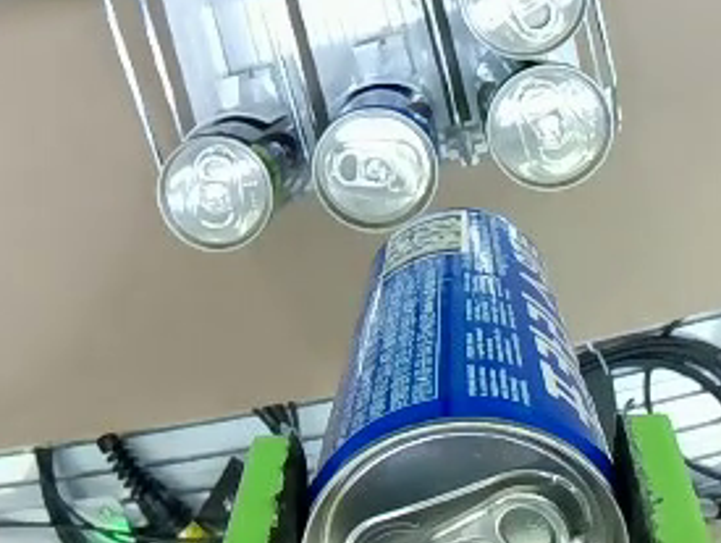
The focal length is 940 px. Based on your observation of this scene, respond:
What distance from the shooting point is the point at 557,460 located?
5.37 inches

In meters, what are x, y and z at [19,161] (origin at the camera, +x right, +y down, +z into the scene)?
(-0.208, -0.066, 0.548)

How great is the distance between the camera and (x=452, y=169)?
0.52 m

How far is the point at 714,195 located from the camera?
1.699ft

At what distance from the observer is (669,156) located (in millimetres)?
513

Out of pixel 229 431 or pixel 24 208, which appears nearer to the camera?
pixel 24 208

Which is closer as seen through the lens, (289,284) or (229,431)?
(289,284)

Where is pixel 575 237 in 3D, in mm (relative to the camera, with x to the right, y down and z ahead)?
(123, -19, 533)

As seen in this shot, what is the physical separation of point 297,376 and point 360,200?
212 mm

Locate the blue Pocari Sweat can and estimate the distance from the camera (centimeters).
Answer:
(462, 462), 14.0 centimeters

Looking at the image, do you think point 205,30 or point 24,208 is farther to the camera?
point 24,208

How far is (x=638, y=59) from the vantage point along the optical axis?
1.633 feet

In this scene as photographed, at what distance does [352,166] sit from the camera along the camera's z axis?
15.18 inches

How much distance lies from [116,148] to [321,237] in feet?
0.43

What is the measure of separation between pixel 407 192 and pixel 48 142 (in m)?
0.26

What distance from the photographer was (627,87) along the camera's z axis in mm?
503

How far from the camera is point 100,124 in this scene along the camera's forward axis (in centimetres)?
53.7

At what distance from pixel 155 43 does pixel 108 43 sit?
2.9cm
